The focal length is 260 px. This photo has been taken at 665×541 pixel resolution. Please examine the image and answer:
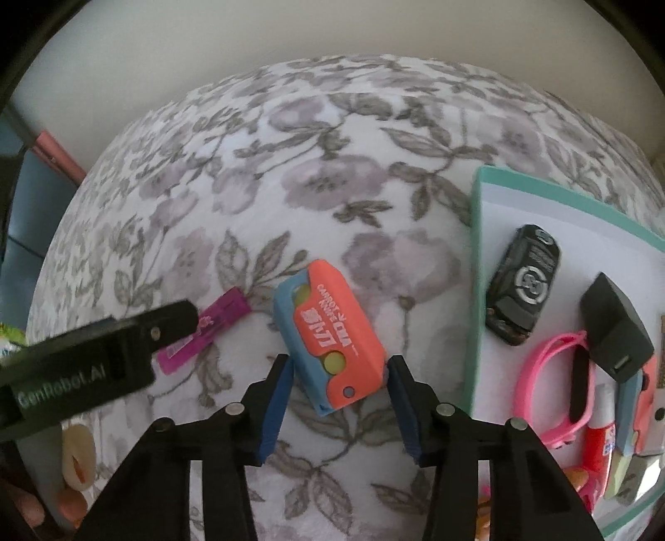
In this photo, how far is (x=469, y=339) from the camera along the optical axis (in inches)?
4.61

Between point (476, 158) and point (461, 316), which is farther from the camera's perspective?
point (476, 158)

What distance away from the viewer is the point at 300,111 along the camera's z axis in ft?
0.646

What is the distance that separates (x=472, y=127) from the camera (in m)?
0.161

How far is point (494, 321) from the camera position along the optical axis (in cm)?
10.5

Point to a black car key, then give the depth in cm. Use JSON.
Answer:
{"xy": [522, 283], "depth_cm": 9.4}

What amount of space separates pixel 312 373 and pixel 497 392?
95 mm

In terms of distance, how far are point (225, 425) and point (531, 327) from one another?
129 mm

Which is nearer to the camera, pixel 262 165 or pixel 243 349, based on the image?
pixel 243 349

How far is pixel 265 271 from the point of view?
156mm

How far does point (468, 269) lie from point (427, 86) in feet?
0.730

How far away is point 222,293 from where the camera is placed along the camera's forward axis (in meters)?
0.157

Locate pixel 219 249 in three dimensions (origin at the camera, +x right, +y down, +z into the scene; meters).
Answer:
(-0.085, -0.031, 0.170)

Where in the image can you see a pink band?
[540, 395]

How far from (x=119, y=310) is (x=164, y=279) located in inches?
2.76

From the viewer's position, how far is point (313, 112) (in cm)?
19.6

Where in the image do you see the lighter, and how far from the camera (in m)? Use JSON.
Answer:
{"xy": [208, 329], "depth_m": 0.139}

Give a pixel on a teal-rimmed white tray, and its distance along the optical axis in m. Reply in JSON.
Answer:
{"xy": [479, 292], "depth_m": 0.100}

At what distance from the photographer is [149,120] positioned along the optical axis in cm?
36.0

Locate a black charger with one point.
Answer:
(615, 333)

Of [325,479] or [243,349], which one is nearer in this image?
[325,479]

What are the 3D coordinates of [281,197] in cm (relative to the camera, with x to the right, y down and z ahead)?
(-4.0, -6.9, 17.4)
